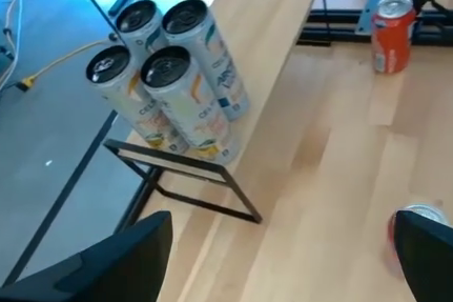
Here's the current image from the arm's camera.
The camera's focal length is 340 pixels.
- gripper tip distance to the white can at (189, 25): 0.31 m
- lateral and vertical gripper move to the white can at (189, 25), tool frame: left 0.07 m; up 0.07 m
